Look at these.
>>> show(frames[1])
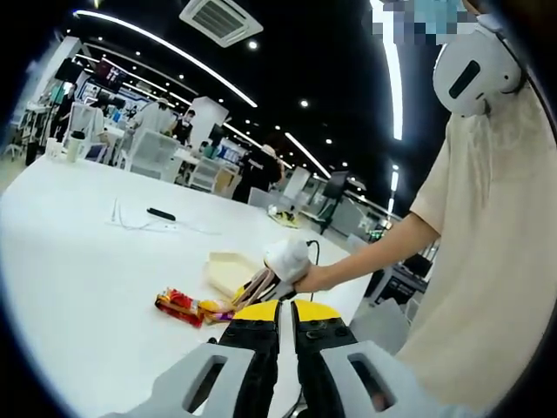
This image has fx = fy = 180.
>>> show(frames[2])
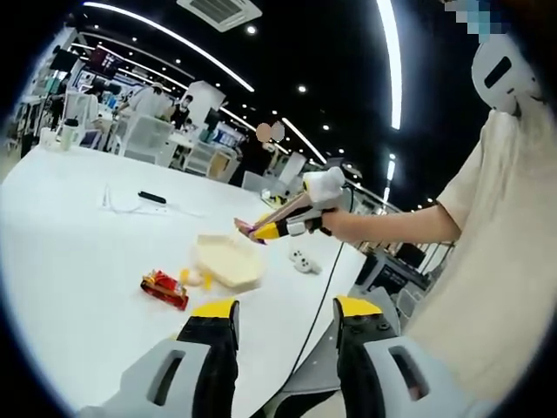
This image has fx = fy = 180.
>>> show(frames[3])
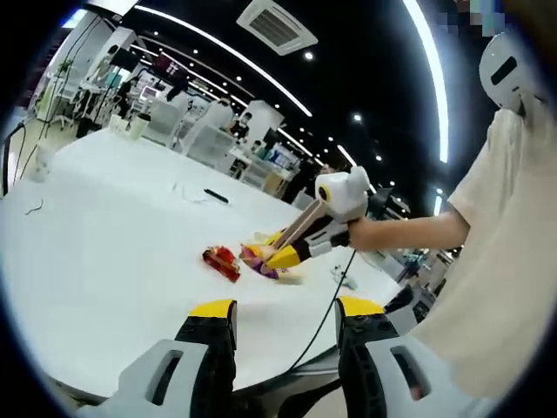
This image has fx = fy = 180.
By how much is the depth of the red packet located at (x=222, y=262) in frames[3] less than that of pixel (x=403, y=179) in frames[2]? 4.00 metres
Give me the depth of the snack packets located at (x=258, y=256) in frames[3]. 0.25 metres
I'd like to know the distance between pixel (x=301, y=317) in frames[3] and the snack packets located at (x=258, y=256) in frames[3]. 0.24 metres
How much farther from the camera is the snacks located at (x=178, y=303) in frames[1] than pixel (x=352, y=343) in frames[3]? 0.19 metres
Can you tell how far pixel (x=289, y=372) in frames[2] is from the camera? 0.25 metres
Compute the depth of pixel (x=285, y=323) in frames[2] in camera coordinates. 0.38 metres
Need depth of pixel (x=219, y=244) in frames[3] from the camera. 0.47 metres
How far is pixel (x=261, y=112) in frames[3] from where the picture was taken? 5.11 metres
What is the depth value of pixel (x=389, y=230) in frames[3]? 0.29 metres
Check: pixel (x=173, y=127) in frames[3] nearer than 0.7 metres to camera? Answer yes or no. no
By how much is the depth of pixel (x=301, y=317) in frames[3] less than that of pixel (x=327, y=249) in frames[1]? 1.07 metres
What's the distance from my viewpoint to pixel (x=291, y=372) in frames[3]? 0.23 metres
